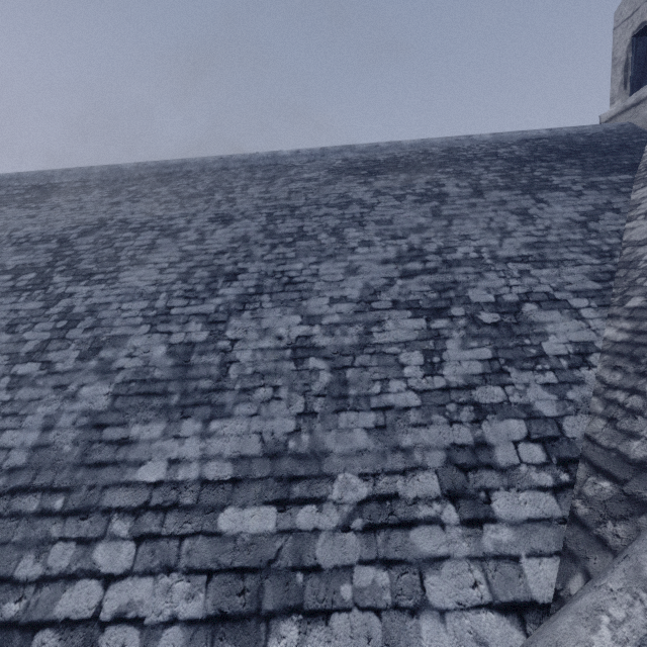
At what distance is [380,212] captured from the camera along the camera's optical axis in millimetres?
6004

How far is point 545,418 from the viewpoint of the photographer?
3436mm

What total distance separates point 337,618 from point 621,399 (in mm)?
3363

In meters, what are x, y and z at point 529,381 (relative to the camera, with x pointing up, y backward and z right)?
(-0.67, -3.70, 2.35)

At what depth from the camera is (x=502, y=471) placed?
3139mm

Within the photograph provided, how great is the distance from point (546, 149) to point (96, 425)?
9702mm

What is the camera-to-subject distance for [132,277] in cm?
531

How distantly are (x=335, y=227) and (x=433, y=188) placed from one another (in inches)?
90.4

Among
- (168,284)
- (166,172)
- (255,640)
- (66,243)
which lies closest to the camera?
(255,640)

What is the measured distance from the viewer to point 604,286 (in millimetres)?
4520

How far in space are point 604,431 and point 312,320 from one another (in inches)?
132

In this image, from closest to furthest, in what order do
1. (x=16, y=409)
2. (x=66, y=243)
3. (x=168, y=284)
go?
(x=16, y=409)
(x=168, y=284)
(x=66, y=243)

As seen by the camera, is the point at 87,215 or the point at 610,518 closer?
the point at 610,518

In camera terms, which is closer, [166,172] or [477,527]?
[477,527]

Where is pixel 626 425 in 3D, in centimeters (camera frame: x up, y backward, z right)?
(-96, -305, 286)

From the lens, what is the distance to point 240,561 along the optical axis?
282cm

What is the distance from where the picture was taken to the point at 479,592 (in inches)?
102

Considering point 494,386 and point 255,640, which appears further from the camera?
point 494,386

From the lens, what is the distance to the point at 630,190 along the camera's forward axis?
5.91 m

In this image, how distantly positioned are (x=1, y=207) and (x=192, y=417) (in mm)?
7975

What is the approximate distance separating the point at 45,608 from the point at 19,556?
57 centimetres

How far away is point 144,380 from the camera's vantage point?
4.02m

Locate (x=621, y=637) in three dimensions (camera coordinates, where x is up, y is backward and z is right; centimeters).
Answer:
(-187, -193, 177)
